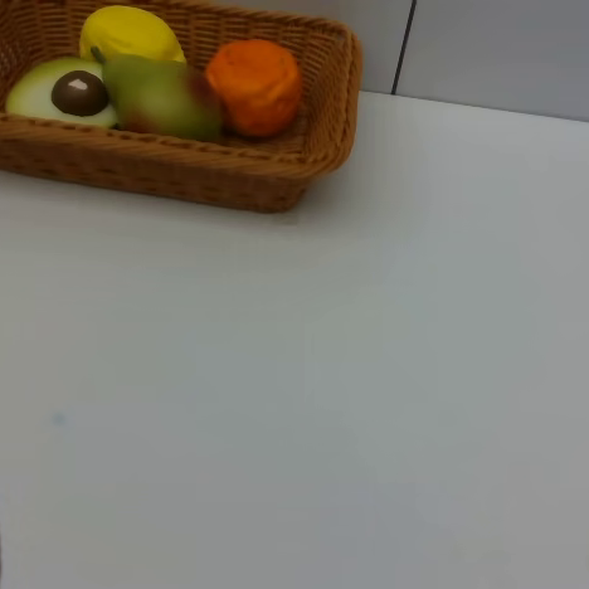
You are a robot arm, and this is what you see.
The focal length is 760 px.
Q1. Ignoring the half of the frame that the part of the tan basket at 4,37 is in, which half remains to look at, right or left?
A1. Right

Q2. Suppose the robot spins its wrist half a turn around the camera's viewing axis. Would the toy lemon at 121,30 then appear right or left of the orange at 256,76?
A2. Right

Q3. From the viewpoint of someone facing the lens, which side is the orange at 256,76 on when compared to the toy lemon, left or right?
A3. Left

